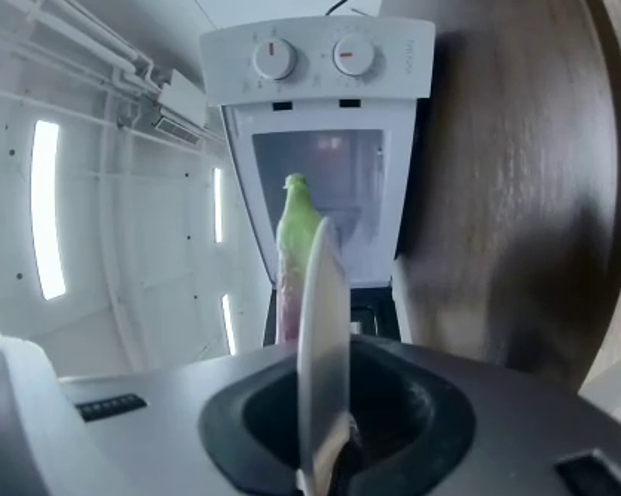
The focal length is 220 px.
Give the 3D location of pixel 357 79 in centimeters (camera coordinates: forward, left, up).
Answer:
(18.0, -4.2, 16.4)

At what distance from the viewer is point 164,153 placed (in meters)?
2.898

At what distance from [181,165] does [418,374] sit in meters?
4.125

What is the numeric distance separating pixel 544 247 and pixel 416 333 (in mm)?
266

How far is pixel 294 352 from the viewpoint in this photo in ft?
0.293

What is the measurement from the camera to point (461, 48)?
4.83 inches

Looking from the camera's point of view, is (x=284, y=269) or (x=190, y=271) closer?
(x=284, y=269)

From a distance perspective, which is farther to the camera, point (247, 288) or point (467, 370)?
point (247, 288)

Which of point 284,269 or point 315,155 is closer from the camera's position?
point 284,269

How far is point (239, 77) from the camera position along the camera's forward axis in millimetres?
190

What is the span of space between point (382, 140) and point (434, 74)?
0.335ft

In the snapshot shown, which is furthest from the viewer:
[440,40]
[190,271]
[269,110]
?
[190,271]

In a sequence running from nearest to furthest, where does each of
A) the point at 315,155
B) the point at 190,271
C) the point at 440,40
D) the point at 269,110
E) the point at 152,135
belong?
the point at 440,40 < the point at 269,110 < the point at 315,155 < the point at 152,135 < the point at 190,271

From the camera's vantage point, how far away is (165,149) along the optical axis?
291.1cm

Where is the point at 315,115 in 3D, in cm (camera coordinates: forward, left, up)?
(23.8, -0.3, 15.5)

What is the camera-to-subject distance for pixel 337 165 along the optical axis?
0.288 metres

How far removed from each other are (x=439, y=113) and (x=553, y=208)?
0.171m

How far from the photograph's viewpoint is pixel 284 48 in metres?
0.156

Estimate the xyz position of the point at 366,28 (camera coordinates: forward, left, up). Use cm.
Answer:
(14.6, -4.4, 20.0)

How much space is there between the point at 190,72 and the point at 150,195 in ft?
5.694

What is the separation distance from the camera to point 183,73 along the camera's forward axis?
7.741 feet

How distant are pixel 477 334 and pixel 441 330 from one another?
2.92 inches

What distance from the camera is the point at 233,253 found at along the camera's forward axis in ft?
16.277
